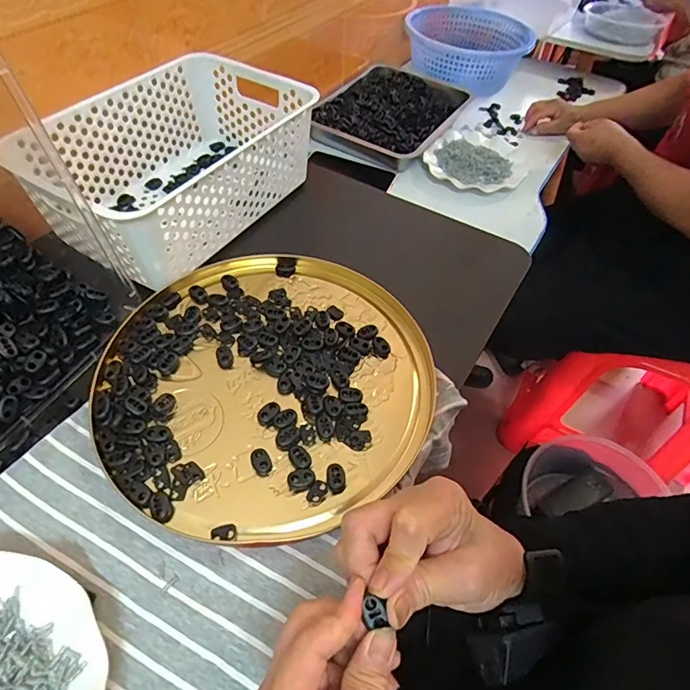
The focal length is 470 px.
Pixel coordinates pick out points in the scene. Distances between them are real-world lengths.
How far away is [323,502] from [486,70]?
1019mm

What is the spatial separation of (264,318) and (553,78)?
108.0 centimetres

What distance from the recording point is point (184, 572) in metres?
0.332

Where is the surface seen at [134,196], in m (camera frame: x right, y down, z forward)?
(-0.269, -0.191, 0.598)

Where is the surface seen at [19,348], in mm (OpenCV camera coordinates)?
(-282, 3, 406)

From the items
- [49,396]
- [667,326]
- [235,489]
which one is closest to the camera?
[235,489]

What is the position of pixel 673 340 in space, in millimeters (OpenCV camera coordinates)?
(557, -8, 792)

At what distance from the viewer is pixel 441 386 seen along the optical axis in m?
0.433

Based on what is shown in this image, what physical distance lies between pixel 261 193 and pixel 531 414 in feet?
2.957

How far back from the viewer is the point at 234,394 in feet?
1.380

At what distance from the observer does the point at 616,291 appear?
0.768 m

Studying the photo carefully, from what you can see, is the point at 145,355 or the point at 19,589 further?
the point at 145,355

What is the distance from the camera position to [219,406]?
41.2 cm

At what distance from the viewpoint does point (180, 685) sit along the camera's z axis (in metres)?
0.292

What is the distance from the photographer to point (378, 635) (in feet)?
0.790

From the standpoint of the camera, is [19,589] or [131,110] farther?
[131,110]

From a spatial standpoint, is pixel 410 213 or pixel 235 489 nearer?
pixel 235 489

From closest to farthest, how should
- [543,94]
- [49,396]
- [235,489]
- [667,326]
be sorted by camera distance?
[235,489] → [49,396] → [667,326] → [543,94]

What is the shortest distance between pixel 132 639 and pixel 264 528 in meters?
0.106

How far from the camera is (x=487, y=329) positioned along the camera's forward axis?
61.9 centimetres

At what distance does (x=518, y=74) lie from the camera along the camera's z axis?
42.29 inches

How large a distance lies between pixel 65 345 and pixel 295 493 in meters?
0.255

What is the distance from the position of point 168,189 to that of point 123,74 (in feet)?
0.442
